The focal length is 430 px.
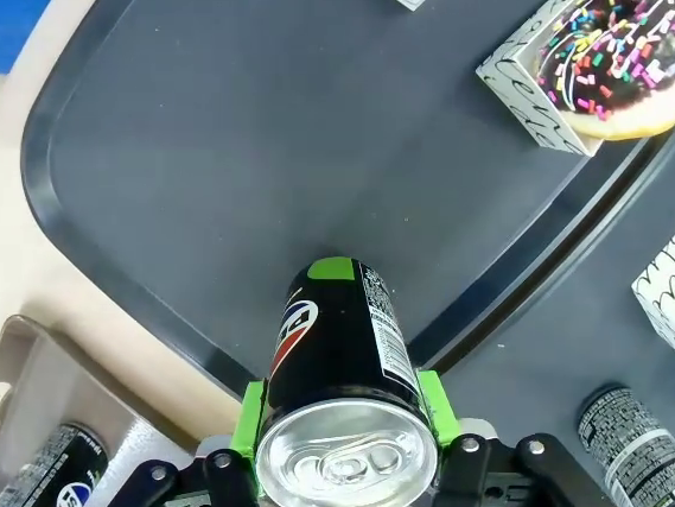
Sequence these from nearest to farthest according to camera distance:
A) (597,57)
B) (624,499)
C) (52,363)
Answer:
1. (597,57)
2. (624,499)
3. (52,363)

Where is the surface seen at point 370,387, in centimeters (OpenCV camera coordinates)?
(0.9, 3.4, 10.6)

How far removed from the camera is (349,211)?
0.695ft

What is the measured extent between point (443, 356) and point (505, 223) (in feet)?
0.270

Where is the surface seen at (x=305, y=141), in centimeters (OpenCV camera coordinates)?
(-1.5, -5.4, 20.2)

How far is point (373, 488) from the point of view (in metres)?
0.107

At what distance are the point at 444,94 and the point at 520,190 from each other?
0.062m

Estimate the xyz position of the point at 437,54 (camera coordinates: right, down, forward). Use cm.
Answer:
(4.8, -9.5, 18.6)

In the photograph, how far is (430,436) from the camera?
0.102m

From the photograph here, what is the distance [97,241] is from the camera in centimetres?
22.1

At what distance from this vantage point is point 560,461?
0.283ft

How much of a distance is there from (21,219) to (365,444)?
248 mm

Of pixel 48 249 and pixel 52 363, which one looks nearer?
pixel 48 249

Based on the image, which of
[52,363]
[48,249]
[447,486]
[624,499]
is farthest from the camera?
[52,363]

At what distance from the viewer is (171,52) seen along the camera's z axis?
0.188m

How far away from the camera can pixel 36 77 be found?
192 mm

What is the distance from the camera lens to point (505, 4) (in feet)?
0.576

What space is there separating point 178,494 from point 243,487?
1.7 centimetres

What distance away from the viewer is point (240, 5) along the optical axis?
18.1 cm

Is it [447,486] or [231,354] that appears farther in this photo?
[231,354]

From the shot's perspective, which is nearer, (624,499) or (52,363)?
(624,499)

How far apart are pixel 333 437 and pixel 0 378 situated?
294 mm

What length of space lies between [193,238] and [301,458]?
0.480 ft
